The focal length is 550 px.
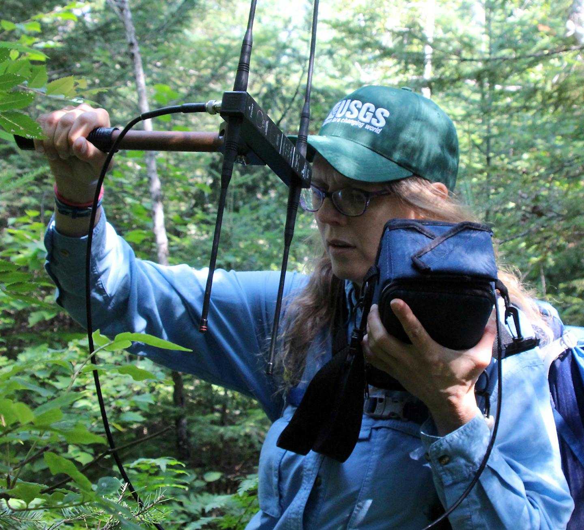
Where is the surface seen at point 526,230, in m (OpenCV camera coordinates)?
(2.02, -0.30, 4.74)

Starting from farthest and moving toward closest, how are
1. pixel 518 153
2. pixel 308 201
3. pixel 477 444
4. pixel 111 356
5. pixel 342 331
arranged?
pixel 518 153 > pixel 111 356 > pixel 308 201 > pixel 342 331 > pixel 477 444

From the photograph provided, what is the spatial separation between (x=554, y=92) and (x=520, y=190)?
91cm

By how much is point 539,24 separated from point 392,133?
18.9ft

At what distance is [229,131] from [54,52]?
20.9 feet

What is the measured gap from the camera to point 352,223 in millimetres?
1879

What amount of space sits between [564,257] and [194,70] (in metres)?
6.29

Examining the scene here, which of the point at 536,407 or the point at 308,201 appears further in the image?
the point at 308,201

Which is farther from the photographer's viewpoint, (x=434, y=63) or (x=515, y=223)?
(x=434, y=63)

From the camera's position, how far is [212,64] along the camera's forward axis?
7.83 m

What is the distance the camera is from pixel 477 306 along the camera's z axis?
1261 millimetres

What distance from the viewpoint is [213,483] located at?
16.8ft

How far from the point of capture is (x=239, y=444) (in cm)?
511

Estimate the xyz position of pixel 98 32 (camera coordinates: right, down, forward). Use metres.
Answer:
(-2.32, -2.78, 6.61)

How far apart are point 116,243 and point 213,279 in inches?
17.5

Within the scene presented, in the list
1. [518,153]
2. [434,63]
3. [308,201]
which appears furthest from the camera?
[518,153]

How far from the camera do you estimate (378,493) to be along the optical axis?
1553 millimetres

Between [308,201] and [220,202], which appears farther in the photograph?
[308,201]

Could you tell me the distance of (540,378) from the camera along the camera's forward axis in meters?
1.56

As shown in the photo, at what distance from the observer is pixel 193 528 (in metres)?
2.70

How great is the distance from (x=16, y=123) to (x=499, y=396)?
1.22 m

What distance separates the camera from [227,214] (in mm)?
5562

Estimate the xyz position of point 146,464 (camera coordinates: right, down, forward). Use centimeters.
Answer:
(-76, 105, 290)
